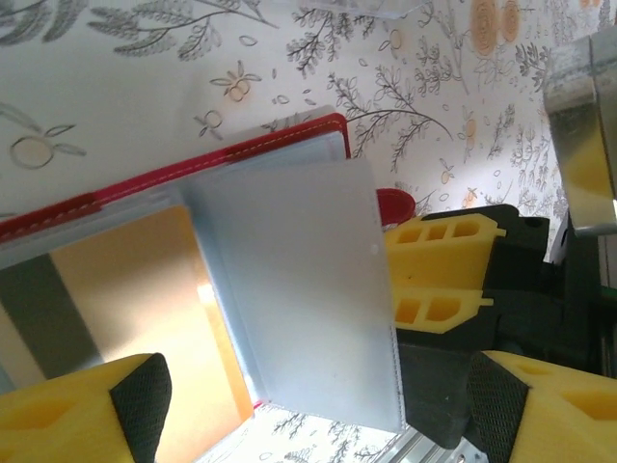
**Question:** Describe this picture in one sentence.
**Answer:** Yellow and black gripper parts reach over an open red-edged case with stitching, which holds a gold-orange card and a whitish sleeve, on a white cloth printed with plants.

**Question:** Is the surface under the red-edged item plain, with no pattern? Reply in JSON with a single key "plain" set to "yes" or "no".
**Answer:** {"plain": "no"}

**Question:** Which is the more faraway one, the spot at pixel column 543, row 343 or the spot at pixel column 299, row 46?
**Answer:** the spot at pixel column 299, row 46

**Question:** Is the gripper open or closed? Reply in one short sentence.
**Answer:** The gripper is open.

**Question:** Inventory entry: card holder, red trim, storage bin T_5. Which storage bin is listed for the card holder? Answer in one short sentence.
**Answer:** The card holder is listed in storage bin T_5.

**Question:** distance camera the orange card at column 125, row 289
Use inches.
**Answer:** 4.1 inches

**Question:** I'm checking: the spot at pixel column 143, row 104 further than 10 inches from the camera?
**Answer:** no

